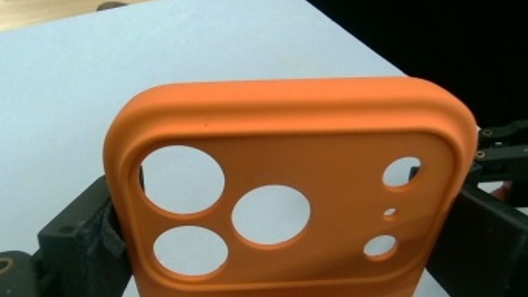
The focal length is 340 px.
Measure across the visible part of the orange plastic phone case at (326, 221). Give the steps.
Actual span: about 7.5 cm
Endpoints: (122, 223), (444, 220)
Span in the image = sqrt((444 - 122)^2 + (223 - 220)^2) = 322 px
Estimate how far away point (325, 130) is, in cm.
6.5
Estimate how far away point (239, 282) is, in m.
0.086
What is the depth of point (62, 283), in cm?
6.9
